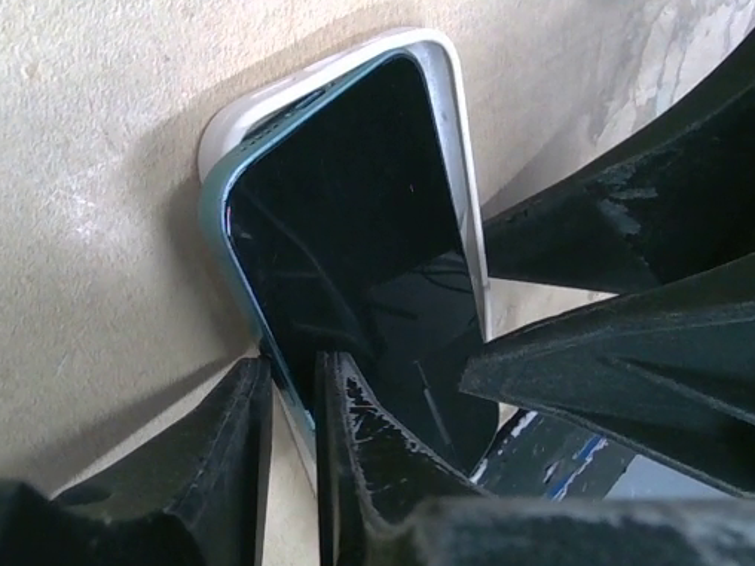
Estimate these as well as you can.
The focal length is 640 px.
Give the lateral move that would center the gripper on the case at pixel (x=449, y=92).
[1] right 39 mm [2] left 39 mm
1

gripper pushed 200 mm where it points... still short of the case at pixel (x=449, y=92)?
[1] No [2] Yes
1

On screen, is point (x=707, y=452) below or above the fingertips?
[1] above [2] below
2

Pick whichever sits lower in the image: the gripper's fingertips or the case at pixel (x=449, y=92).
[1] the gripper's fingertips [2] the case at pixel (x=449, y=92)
1

